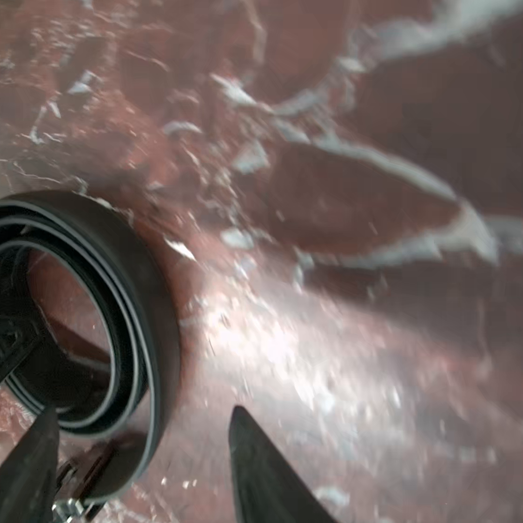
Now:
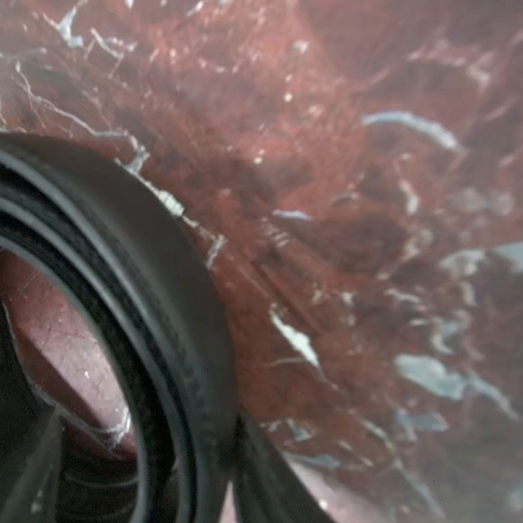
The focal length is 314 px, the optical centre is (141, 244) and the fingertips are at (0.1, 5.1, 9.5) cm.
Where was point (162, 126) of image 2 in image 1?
[89, 167]
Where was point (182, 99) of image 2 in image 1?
[93, 151]
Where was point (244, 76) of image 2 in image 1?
[114, 131]
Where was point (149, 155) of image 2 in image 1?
[87, 183]
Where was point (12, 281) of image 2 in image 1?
[40, 288]
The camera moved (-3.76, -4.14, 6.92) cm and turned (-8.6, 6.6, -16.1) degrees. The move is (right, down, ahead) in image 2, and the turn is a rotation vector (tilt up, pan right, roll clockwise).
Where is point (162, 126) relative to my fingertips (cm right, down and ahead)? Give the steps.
In image 1: (89, 167)
Lens distortion: small
Corrected for the turn = (89, 167) rotated by (8.6, -6.6, 16.1) degrees = (80, 95)
Parallax in x = 80 - 162 = -82 px
Pixels from centre = 80 - 141 = -61 px
Depth = (focal length × move right - pixels from centre × move ahead) / parallax = (314 × (-3.76) - (-61) × 6.92) / (-82) = (-1180.64 - (-422.12)) / (-82) = -758.52 / (-82) = 9.3 cm
Right of the camera ≈ 0.6 cm
Down from the camera ≈ -3.2 cm
From the fingertips = (right, down, depth) - fingertips = (0.6, -3.2, 9.3) - (0.1, 5.1, 9.5) = (0.5, -8.3, -0.2) cm
Would closing now pinch that exact spot? no
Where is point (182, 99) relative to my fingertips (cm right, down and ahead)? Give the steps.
In image 1: (93, 151)
Lens distortion: small
Corrected for the turn = (93, 151) rotated by (8.6, -6.6, 16.1) degrees = (89, 79)
Parallax in x = 89 - 182 = -93 px
Pixels from centre = 89 - 141 = -52 px
Depth = (focal length × move right - pixels from centre × move ahead) / parallax = (314 × (-3.76) - (-52) × 6.92) / (-93) = (-1180.64 - (-359.84)) / (-93) = -820.8 / (-93) = 8.8 cm
Right of the camera ≈ 1.2 cm
Down from the camera ≈ -3.8 cm
From the fingertips = (right, down, depth) - fingertips = (1.2, -3.8, 8.8) - (0.1, 5.1, 9.5) = (1.1, -8.9, -0.7) cm
Would closing now pinch that exact spot? no
